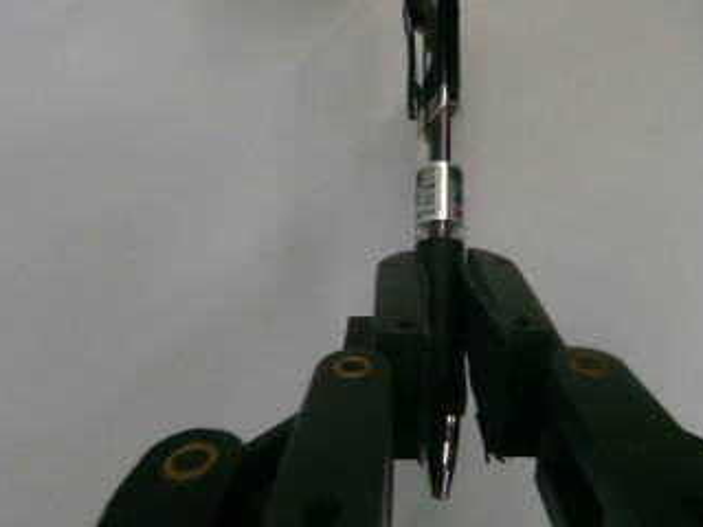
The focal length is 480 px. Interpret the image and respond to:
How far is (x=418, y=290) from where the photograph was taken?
0.09 m

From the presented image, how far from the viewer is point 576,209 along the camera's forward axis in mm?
164

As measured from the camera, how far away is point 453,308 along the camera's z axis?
3.59 inches

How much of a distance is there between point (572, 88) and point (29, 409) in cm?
21.1

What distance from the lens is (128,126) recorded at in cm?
16.2

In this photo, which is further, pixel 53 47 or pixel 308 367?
pixel 53 47

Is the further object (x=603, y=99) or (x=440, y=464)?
(x=603, y=99)

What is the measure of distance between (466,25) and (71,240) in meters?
0.17

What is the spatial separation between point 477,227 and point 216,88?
0.338 ft

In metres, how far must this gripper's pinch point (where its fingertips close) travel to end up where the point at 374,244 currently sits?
0.05

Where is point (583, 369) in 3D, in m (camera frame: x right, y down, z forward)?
(0.034, 0.016, 0.067)

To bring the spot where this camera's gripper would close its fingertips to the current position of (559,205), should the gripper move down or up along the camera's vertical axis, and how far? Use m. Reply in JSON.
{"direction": "up", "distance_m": 0.027}

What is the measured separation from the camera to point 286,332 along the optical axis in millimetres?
142

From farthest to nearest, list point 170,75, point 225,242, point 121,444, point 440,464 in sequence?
point 170,75 → point 225,242 → point 121,444 → point 440,464

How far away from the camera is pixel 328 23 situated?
0.607 feet

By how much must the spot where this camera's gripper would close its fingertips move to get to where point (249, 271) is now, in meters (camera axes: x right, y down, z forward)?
(-0.050, -0.004, 0.037)

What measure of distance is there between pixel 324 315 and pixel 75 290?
71 millimetres

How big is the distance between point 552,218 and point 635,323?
0.04 m

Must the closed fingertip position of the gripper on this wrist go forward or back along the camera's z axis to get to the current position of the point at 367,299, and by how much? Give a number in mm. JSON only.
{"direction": "forward", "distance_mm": 36}

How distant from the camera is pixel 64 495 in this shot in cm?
12.4

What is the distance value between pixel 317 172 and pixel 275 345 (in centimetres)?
5.9

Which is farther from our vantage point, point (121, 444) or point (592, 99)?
point (592, 99)

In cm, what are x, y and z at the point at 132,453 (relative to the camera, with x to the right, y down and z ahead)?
(-5.7, 5.0, 12.9)

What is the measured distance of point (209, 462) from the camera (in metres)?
0.06

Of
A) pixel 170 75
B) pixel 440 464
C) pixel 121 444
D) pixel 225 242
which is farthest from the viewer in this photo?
pixel 170 75

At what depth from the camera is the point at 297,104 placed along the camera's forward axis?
0.560 feet

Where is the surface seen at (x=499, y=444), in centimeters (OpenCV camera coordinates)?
(2.4, 3.0, 7.6)
